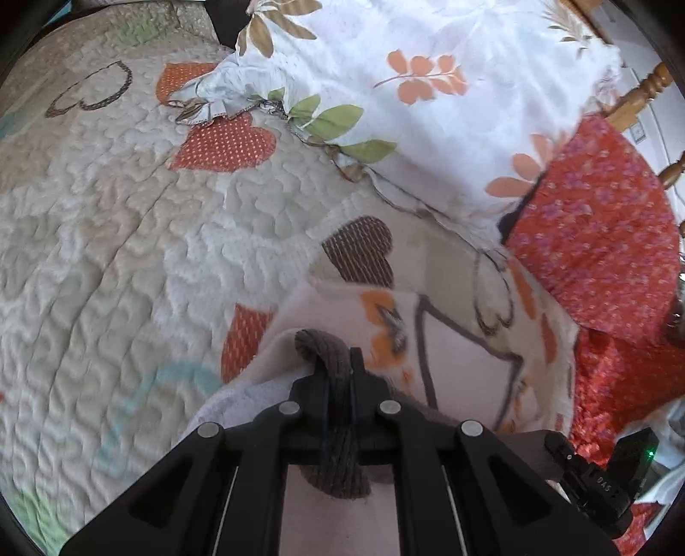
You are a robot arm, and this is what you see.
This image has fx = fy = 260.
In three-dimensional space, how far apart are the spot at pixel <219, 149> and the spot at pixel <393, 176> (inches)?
Roughly 6.6 in

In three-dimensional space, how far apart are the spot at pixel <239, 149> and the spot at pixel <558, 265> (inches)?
Roughly 22.3 in

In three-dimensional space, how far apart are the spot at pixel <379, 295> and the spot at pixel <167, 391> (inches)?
Roughly 6.7 in

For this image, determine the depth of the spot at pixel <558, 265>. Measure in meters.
Roughly 0.393 m

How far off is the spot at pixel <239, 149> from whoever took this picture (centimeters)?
Roughly 19.5 cm

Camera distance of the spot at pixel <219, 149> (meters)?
Roughly 0.186 m

